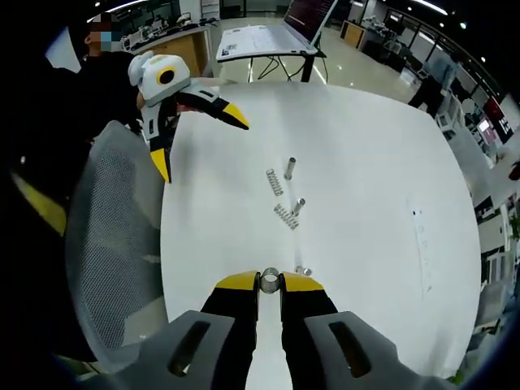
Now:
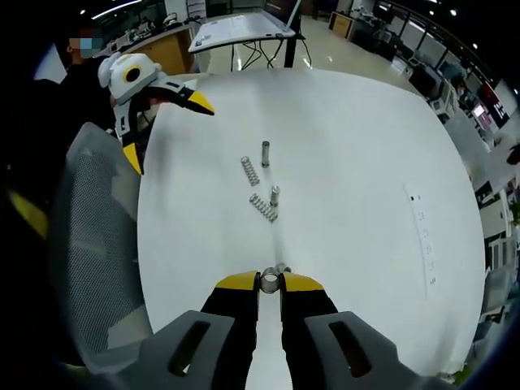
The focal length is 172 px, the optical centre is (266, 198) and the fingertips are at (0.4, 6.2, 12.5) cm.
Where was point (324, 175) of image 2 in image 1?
[339, 188]
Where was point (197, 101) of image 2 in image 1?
[232, 113]
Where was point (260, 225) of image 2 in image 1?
[283, 232]
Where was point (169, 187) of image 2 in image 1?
[193, 193]
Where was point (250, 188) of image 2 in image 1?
[274, 197]
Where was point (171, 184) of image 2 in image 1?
[195, 191]
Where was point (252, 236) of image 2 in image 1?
[275, 241]
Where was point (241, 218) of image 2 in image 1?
[265, 226]
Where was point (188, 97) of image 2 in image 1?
[222, 108]
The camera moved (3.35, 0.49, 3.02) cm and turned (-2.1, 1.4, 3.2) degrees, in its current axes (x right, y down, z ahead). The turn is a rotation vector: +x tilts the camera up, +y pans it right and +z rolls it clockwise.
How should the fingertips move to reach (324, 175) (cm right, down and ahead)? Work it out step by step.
In image 1: (339, 188)
Lens distortion: too large to triangulate
Estimated depth ≈ 30.2 cm
Right of the camera ≈ 10.7 cm
Down from the camera ≈ -4.3 cm
From the fingertips = (right, down, depth) - fingertips = (10.7, -4.3, 30.2) - (0.4, 6.2, 12.5) = (10.3, -10.5, 17.7) cm
Between the fingers? no
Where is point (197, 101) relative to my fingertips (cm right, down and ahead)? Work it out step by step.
In image 1: (232, 113)
Lens distortion: too large to triangulate
Estimated depth ≈ 20.6 cm
Right of the camera ≈ -9.9 cm
Down from the camera ≈ -14.1 cm
From the fingertips = (right, down, depth) - fingertips = (-9.9, -14.1, 20.6) - (0.4, 6.2, 12.5) = (-10.3, -20.3, 8.1) cm
Between the fingers? no
